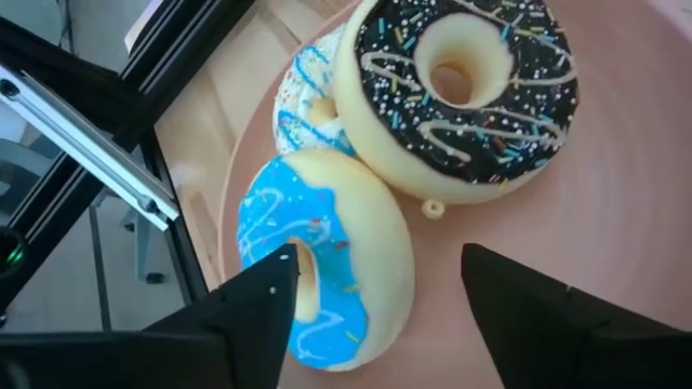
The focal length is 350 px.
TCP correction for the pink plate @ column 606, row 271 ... Right: 6.9 cm, down: 0.3 cm.
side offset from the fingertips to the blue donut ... Left: 1.7 cm.
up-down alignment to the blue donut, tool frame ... Down: 0.4 cm.
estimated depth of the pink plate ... 10.6 cm.
